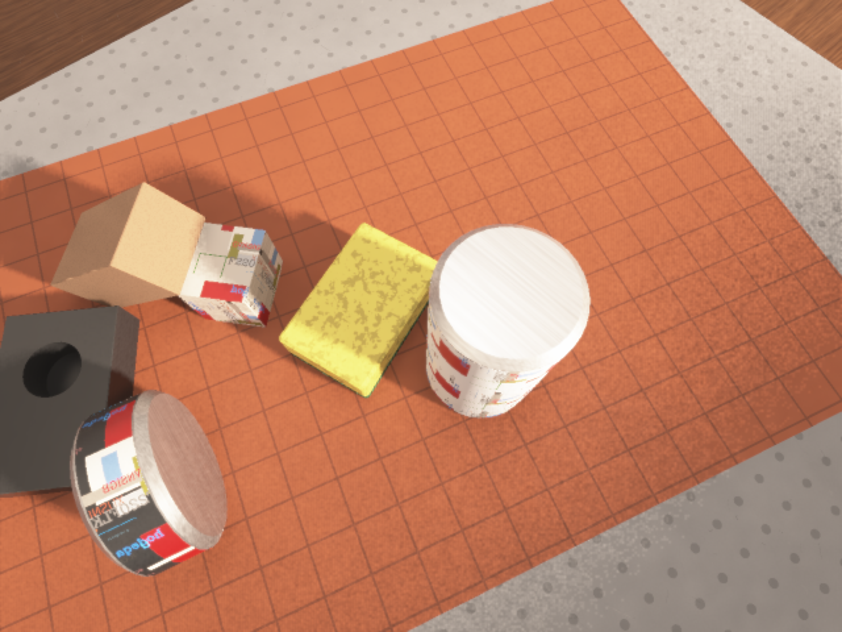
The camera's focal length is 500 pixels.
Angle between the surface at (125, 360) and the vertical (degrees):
0
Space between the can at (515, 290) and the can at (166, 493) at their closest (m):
0.132
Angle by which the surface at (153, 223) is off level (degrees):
55
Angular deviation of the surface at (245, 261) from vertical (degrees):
90
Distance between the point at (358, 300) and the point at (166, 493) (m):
0.140
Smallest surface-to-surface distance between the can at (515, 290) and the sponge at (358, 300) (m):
0.015
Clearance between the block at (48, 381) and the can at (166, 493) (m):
0.012
